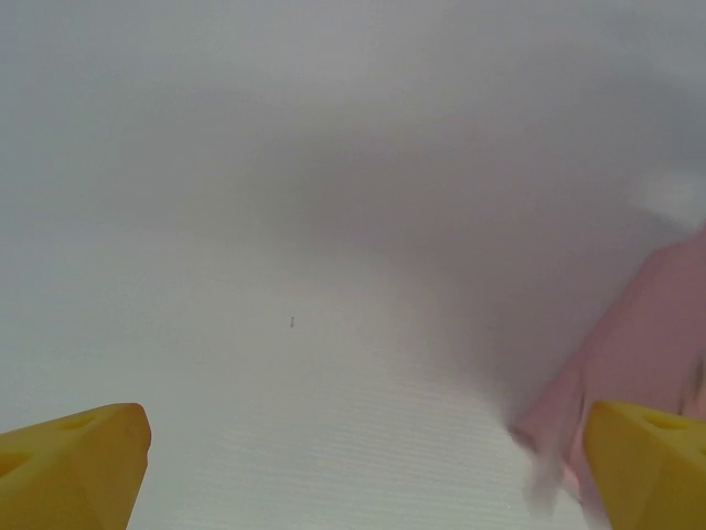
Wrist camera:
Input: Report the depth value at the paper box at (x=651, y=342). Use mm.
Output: 266 mm.
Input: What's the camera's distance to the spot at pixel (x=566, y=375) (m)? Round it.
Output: 0.26 m.
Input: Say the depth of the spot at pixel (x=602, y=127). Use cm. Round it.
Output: 30 cm.
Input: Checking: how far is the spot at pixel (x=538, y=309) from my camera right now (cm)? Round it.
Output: 26 cm.
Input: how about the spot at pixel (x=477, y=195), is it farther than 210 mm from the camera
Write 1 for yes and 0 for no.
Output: 1
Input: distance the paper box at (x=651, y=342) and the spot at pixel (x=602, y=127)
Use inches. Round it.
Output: 6 in.
